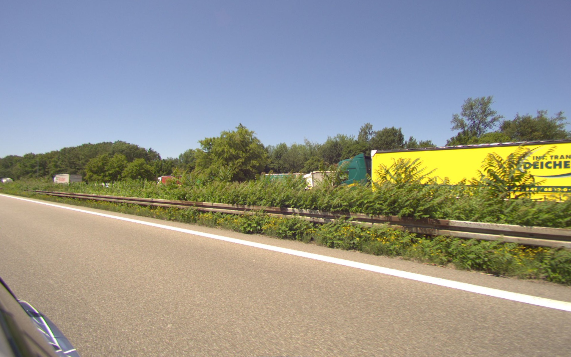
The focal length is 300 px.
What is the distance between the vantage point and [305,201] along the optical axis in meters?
7.91

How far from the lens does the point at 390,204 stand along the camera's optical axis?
6.43m

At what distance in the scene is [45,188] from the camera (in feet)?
90.0

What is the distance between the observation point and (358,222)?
674cm

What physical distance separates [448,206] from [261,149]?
42.9 metres

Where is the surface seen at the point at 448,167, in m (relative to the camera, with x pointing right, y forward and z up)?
(9.39, 16.63, 0.53)

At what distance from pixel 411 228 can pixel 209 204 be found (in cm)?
682

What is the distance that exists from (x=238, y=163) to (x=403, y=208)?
1530 inches

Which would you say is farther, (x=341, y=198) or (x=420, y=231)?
(x=341, y=198)

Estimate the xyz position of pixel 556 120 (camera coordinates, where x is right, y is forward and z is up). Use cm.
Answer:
(4398, 4742, 882)

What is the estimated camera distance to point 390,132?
2972 inches

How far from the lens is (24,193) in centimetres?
3207

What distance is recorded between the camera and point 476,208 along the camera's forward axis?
5.68m

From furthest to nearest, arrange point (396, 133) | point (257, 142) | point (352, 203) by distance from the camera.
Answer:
point (396, 133), point (257, 142), point (352, 203)

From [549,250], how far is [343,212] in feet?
11.9

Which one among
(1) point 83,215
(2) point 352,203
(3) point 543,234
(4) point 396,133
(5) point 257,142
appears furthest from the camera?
(4) point 396,133

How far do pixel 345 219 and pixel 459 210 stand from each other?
2311mm

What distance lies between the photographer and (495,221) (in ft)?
17.3

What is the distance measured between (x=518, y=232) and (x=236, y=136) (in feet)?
142

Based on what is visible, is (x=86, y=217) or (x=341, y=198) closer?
(x=341, y=198)

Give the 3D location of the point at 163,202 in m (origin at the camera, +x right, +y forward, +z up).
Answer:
(-5.01, 12.65, -1.04)

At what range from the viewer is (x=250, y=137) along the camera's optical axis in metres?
46.1

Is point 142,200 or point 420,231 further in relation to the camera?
point 142,200
